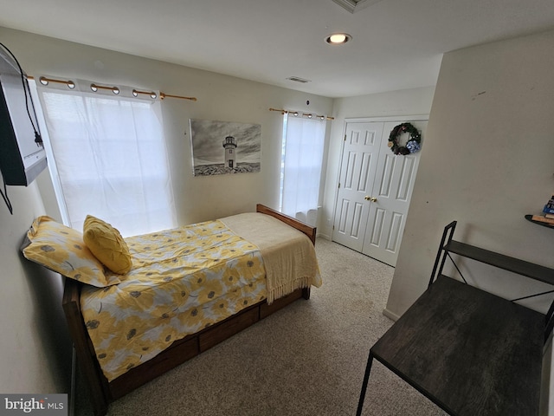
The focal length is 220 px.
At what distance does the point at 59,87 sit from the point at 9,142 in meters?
1.38

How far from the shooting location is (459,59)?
154cm

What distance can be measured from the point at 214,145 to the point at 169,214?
0.95m

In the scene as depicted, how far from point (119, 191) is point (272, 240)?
1533 millimetres

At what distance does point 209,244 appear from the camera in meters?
2.07

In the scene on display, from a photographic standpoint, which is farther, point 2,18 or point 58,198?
point 58,198

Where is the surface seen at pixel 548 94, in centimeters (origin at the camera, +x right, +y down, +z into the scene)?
(158, -66, 128)

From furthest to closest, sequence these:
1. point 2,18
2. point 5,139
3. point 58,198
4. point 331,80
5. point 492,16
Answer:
point 331,80 → point 58,198 → point 2,18 → point 492,16 → point 5,139

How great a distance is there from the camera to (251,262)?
188 cm

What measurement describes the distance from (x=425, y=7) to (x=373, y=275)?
9.01 ft

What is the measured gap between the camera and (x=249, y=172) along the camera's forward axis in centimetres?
302

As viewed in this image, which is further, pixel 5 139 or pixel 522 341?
pixel 522 341

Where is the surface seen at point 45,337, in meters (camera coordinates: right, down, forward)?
(-1.30, 0.73, 1.24)

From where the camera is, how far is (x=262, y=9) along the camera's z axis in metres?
1.17

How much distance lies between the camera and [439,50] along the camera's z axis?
1561 mm

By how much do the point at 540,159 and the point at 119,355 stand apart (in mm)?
2806

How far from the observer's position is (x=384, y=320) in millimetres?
2211

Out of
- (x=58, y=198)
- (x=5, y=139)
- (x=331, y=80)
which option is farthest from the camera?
(x=331, y=80)

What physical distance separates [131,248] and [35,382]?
1.07 m

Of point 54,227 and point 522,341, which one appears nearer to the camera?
point 522,341

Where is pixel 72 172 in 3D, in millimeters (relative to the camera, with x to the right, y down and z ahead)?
(-1740, -305, 1868)

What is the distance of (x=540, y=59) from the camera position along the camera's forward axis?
1.28m

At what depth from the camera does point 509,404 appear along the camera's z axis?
85cm
